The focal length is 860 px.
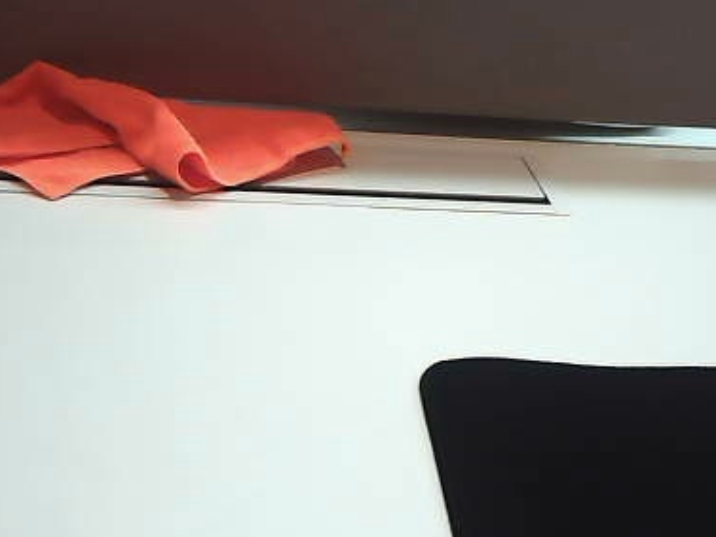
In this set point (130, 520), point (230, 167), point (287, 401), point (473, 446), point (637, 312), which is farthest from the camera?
point (230, 167)

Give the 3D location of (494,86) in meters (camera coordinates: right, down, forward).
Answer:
(0.109, -0.145, 0.687)

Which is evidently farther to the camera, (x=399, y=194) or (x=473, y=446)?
(x=399, y=194)

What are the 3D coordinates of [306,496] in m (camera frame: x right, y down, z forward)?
(-0.020, 0.088, 0.333)

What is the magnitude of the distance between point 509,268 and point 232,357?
7.32 inches

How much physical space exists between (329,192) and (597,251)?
0.609 ft

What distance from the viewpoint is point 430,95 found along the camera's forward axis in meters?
0.689

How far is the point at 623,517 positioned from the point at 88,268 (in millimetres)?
309

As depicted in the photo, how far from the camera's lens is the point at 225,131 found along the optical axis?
629 millimetres

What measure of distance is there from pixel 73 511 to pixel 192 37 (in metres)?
0.427

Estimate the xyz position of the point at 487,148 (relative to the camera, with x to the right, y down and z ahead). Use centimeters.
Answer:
(10.5, -9.8, 69.9)

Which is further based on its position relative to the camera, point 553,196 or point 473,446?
point 553,196

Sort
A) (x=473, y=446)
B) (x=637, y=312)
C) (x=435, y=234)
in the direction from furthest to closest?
(x=435, y=234)
(x=637, y=312)
(x=473, y=446)

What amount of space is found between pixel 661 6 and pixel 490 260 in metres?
0.285

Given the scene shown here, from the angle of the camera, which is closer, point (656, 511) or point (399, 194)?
point (656, 511)

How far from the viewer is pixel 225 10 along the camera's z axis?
651 mm

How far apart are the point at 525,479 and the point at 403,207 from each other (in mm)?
273

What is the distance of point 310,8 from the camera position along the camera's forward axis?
2.134 feet

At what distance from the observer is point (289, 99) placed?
68.8 cm

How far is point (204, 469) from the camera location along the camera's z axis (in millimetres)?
344

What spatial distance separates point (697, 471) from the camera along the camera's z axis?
1.153 feet

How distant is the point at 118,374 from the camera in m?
0.398

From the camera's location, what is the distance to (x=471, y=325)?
1.484 feet
